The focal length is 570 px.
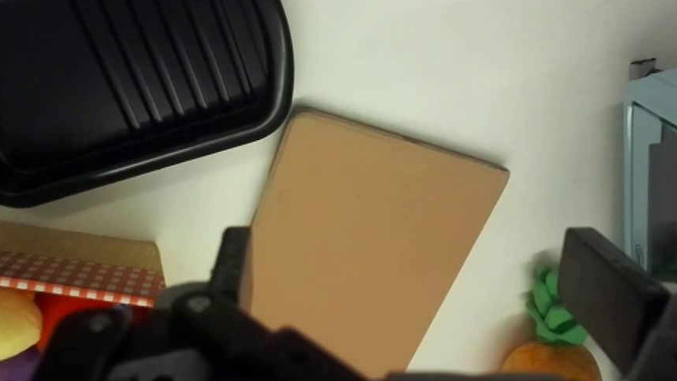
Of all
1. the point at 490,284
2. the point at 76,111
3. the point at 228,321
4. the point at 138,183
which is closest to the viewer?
the point at 228,321

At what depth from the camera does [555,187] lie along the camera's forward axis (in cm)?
47.1

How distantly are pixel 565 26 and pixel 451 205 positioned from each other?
150 mm

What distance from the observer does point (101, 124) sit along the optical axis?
406 mm

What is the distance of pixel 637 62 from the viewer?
0.431 meters

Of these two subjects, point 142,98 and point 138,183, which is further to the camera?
point 138,183

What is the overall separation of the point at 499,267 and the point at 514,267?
0.013m

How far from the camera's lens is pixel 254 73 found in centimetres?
40.1

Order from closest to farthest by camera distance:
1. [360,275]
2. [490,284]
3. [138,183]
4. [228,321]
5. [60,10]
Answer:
[228,321] → [60,10] → [138,183] → [360,275] → [490,284]

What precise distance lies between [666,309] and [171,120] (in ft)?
1.159

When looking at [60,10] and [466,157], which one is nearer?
[60,10]

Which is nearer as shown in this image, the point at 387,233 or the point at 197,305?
the point at 197,305

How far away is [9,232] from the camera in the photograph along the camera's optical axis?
418 mm

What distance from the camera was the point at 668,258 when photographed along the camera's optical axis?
0.420 meters

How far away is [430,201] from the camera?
0.448 metres

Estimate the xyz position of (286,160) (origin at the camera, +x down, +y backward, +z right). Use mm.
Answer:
(-22, -422, -39)

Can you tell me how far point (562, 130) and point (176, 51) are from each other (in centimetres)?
29.2

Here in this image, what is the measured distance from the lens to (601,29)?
0.417 meters

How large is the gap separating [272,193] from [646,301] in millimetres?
326

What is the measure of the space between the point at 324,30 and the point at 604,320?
0.297 m

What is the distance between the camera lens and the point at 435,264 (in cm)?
47.4

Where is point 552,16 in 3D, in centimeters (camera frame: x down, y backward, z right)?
(-12.1, -40.8, 14.8)

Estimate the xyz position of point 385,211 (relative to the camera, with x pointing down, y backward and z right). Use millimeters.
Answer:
(16, -448, 36)
